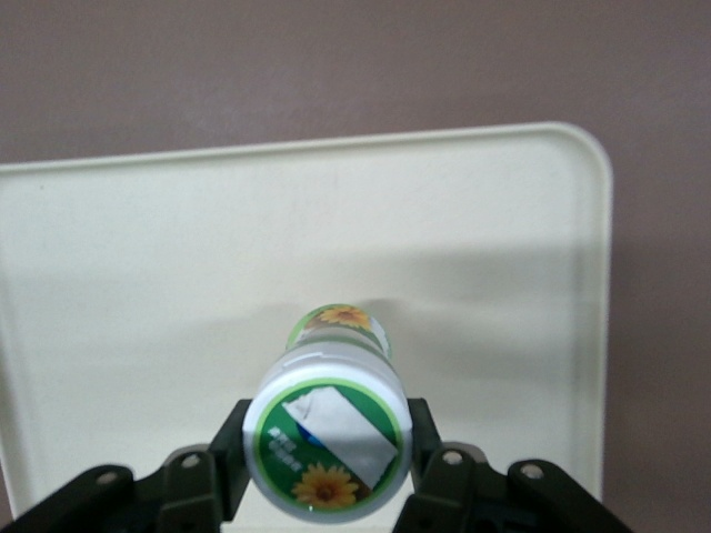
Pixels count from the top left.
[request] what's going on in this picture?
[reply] a black gripper is holding a white container with a green flower-patterned top over a cream tray on a brownish surface.
[request] I need to know which of the point at x=329, y=430 and the cream tray at x=133, y=254 is farther from the camera.
[reply] the cream tray
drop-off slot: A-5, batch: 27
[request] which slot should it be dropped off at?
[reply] it should go to slot A-5.
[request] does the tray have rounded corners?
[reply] yes, the corner you can see is rounded.
[request] From where the camera is, is the spot at pixel x=580, y=462 the more distant one compared to the spot at pixel x=113, y=495? True or false?
[reply] true
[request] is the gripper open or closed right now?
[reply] closed around an object
